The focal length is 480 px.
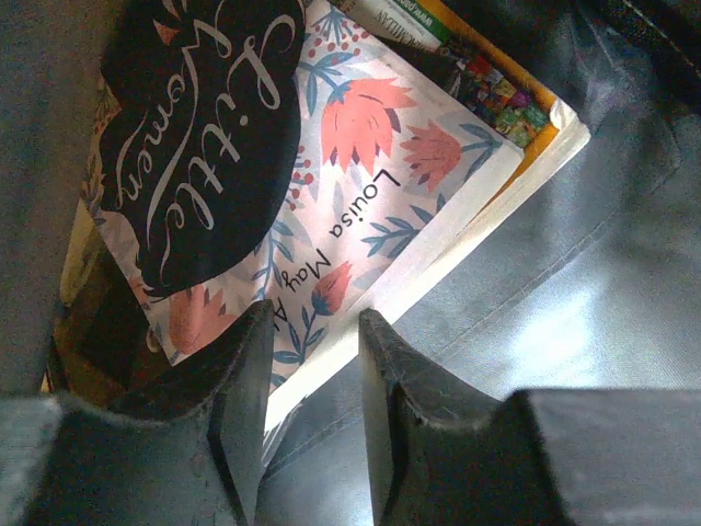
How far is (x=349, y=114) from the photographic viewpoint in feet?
0.462

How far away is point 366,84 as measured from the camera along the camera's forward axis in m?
0.139

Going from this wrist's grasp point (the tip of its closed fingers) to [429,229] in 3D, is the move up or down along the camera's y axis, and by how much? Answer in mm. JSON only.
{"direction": "up", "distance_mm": 26}

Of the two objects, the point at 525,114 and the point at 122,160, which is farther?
the point at 122,160

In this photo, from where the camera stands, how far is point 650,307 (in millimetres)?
152

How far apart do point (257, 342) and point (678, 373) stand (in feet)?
0.416

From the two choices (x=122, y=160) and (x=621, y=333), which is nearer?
(x=621, y=333)

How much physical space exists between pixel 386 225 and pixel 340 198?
17 millimetres

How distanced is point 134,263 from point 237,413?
0.123 m

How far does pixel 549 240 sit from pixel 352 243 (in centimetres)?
7.4

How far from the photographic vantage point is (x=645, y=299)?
0.498ft

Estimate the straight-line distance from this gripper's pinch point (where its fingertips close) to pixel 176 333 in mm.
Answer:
56

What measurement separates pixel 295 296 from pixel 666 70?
0.434ft

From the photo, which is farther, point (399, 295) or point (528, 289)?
point (528, 289)

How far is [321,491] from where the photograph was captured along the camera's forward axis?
21.8cm

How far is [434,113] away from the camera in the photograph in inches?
5.09

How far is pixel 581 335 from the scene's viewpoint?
162mm

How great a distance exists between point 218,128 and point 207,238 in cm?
3.9

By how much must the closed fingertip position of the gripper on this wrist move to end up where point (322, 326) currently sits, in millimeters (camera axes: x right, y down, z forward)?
(3, 2, -7)

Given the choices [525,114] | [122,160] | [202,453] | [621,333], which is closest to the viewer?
[202,453]

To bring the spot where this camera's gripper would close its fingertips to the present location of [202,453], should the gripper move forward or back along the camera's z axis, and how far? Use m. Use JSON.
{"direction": "back", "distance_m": 0.087}

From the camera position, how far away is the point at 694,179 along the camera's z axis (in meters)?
0.146

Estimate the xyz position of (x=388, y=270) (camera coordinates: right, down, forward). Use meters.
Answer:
(0.010, 0.002, 0.134)

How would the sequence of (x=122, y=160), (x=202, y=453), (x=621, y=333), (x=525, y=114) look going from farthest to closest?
(x=122, y=160) → (x=621, y=333) → (x=525, y=114) → (x=202, y=453)

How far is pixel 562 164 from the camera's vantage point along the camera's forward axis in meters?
0.151

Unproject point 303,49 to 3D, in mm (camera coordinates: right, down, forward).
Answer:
(-15, -67, 148)

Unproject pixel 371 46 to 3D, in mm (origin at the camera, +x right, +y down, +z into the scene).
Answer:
(6, -64, 140)
